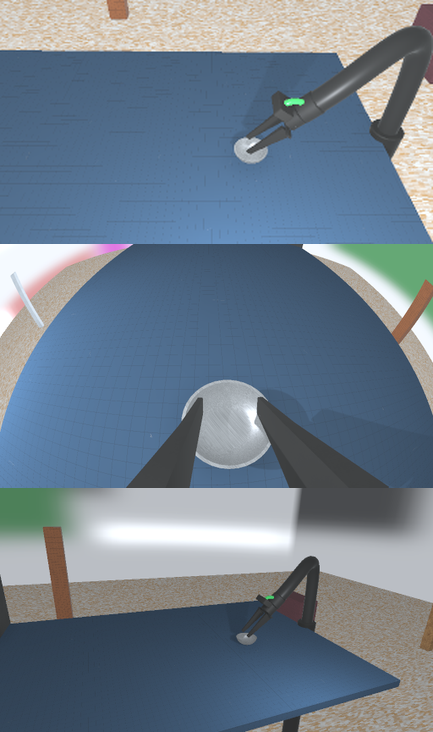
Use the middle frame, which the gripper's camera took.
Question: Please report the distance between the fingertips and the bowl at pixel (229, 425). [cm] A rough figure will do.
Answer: About 4 centimeters straight-line.

